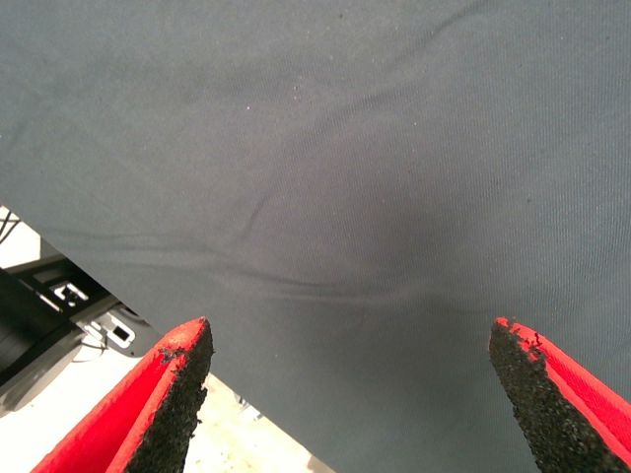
Query: In terms of distance from the camera, by what margin does the surface at (x=422, y=328) exceed the surface at (x=565, y=441)?
Options: 12.9 centimeters | 6.7 centimeters
Result: 12.9 centimeters
Query: Please give distance of the surface at (x=152, y=191) from the surface at (x=150, y=197). Answer in centimeters.
Result: 0.3 centimeters
Query: Along the viewing direction, how far away is the surface at (x=150, y=197)?
Options: 10.6 centimeters | 35.5 centimeters | 19.4 centimeters | 64.9 centimeters
Result: 19.4 centimeters
Query: What's the depth to the surface at (x=88, y=312)?
Options: 29.2 centimeters | 57.3 centimeters
Result: 57.3 centimeters
Query: What's the distance from my viewpoint to the surface at (x=152, y=191)?
Options: 4.7 centimeters | 19.3 centimeters | 9.5 centimeters
Result: 19.3 centimeters
Query: camera to the surface at (x=126, y=42) longer than camera to the surface at (x=300, y=334)?
Options: No | Yes
Result: No
Query: How long would a straight line from the surface at (x=126, y=42) to the surface at (x=422, y=328) be?
Options: 7.8 centimeters | 19.8 centimeters | 4.9 centimeters | 12.4 centimeters
Result: 19.8 centimeters
